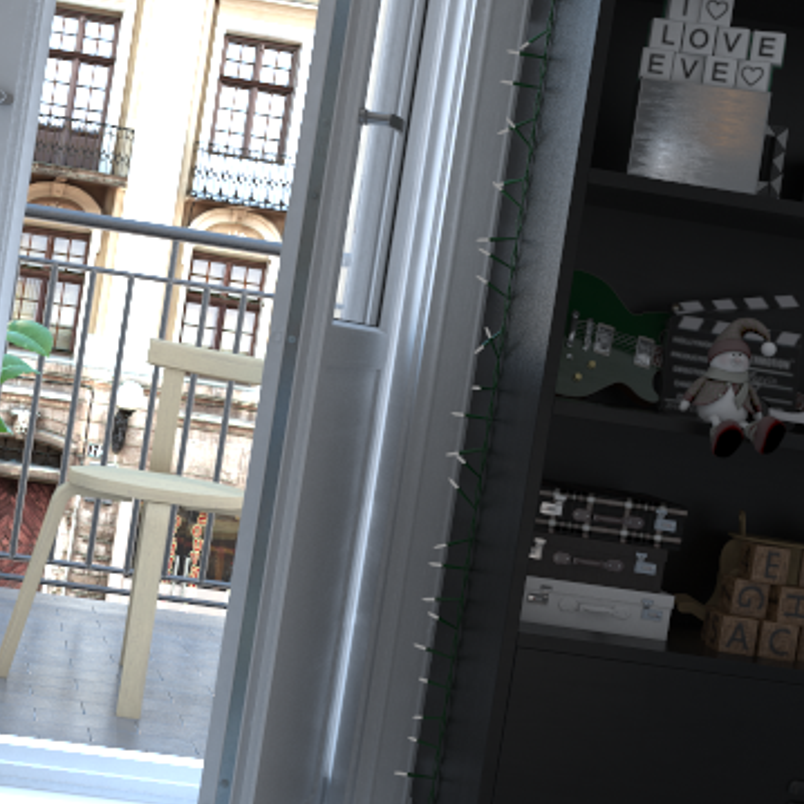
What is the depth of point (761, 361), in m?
2.828
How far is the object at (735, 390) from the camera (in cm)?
257.8
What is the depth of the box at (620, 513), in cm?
275.8
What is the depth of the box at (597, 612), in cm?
275.8
